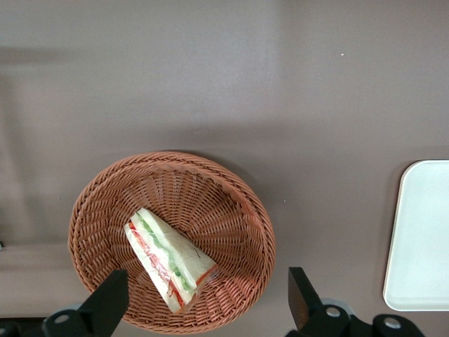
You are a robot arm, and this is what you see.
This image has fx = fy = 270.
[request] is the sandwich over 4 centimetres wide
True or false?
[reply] True.
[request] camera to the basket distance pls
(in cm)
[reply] 41.8
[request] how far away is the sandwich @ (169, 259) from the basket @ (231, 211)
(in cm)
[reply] 11.8
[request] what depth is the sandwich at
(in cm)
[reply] 35.1
